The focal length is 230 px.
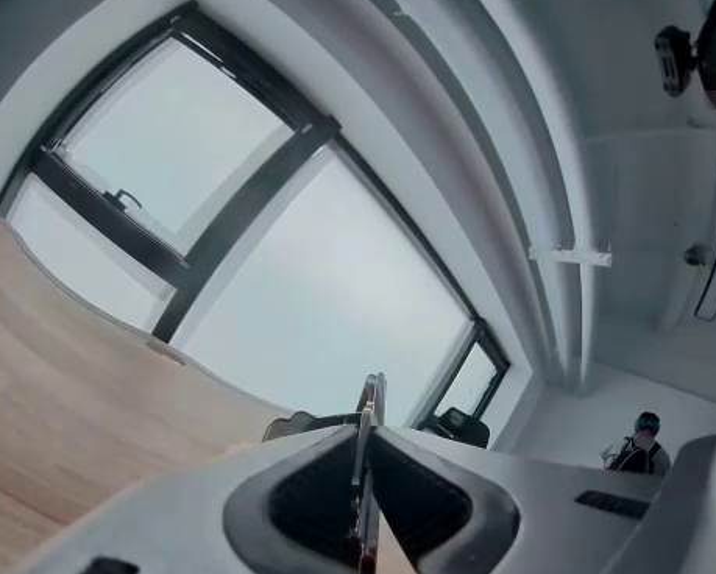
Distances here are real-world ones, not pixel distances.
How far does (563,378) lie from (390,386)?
2.437 m

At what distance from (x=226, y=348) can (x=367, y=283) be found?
0.762 metres

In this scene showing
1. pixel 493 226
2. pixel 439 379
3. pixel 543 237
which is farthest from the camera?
pixel 439 379

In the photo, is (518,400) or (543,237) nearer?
(543,237)

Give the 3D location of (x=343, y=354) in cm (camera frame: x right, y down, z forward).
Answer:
(-7.8, 36.9, 124.2)

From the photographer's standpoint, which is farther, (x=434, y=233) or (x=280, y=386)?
(x=434, y=233)

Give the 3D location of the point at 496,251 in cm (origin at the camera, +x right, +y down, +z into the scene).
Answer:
(81.4, -22.0, 126.8)

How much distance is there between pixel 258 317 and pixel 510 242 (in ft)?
4.768

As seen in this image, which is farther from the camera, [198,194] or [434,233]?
[434,233]

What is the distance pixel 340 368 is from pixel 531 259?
132.0 centimetres

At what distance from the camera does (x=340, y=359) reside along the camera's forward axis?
1233 millimetres

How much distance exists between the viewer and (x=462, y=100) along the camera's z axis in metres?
0.783

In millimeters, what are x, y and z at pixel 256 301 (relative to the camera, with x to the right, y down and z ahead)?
(-446, 60, 988)

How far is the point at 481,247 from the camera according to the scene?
118.0 centimetres

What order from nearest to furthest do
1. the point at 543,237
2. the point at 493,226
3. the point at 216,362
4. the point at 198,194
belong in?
1. the point at 198,194
2. the point at 216,362
3. the point at 543,237
4. the point at 493,226

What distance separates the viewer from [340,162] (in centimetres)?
110.2

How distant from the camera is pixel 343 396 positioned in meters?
1.273

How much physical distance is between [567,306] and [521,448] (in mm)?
2165

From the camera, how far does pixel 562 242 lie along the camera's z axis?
3.288 feet

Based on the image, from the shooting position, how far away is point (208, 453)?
1.042ft

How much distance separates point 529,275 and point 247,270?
167.5 cm

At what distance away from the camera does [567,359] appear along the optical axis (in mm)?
1809

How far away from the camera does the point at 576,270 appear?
131.9cm
